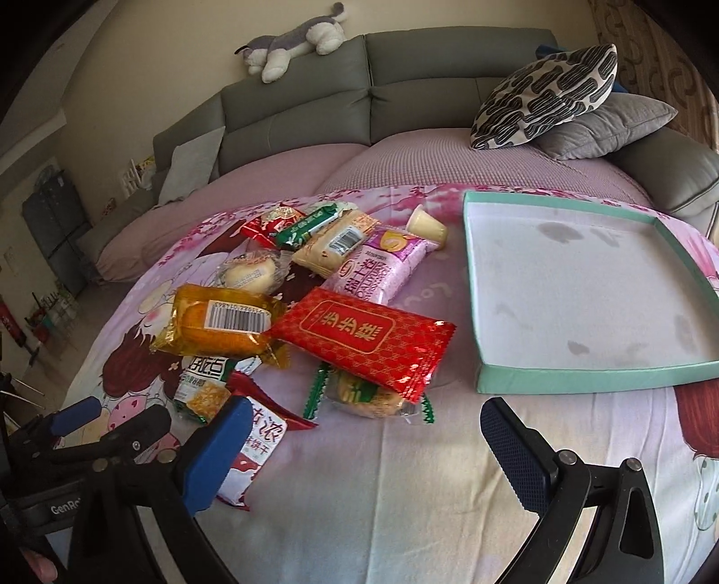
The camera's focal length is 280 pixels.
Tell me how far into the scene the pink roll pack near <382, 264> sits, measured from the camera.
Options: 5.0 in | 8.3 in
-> 8.3 in
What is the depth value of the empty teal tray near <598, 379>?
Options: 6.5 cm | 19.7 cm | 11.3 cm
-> 11.3 cm
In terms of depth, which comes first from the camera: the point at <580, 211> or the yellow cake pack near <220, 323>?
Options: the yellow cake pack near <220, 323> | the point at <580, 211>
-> the yellow cake pack near <220, 323>
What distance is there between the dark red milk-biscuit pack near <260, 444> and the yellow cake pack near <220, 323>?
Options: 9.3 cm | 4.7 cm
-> 9.3 cm
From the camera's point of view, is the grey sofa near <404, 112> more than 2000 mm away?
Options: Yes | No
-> No
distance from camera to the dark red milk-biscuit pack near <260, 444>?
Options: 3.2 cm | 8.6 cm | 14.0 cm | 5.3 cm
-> 14.0 cm
